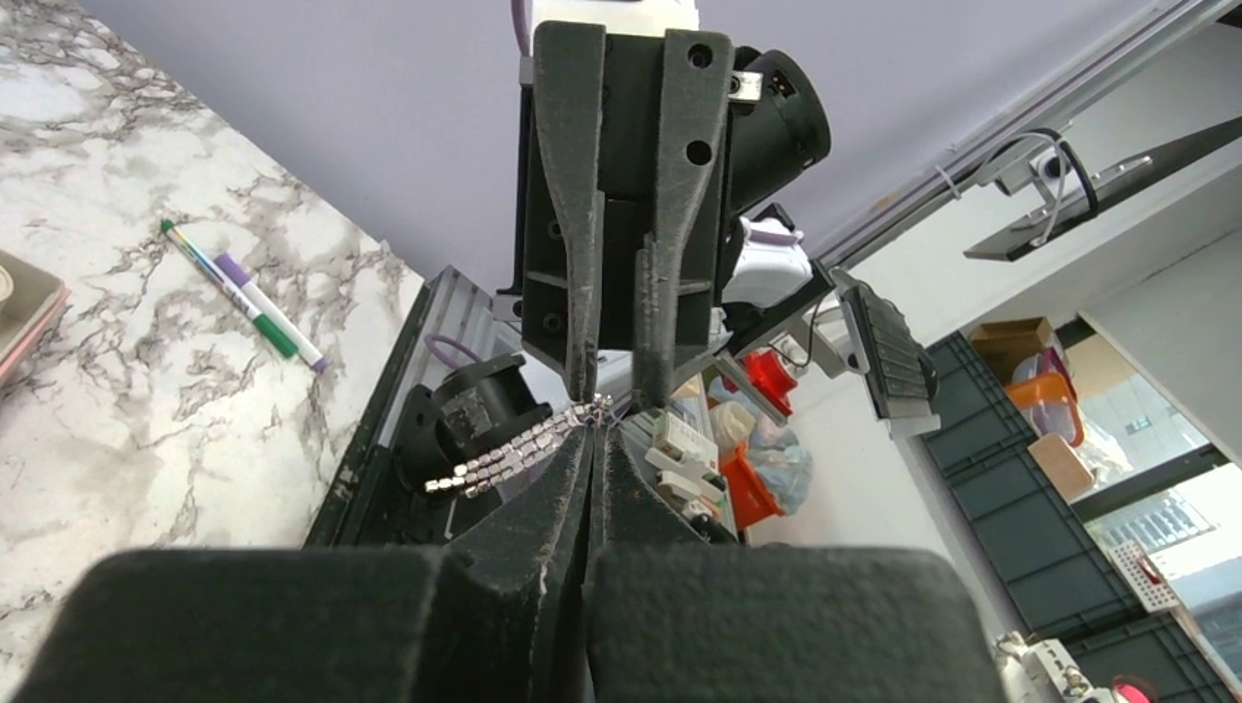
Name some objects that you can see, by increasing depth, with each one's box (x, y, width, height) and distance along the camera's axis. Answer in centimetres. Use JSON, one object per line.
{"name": "purple marker", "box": [214, 252, 114, 120], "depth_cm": 52.2}
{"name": "gray plastic crate", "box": [1066, 614, 170, 89], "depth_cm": 173.1}
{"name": "gray plastic crate", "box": [946, 447, 199, 194], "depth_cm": 194.6}
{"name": "gray plastic crate", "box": [924, 334, 113, 142], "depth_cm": 240.4}
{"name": "orange plastic bin", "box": [1005, 372, 80, 75], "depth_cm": 240.9}
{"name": "orange plastic bin", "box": [722, 442, 62, 88], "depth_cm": 243.7}
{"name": "cardboard box", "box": [971, 318, 84, 67], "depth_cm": 268.8}

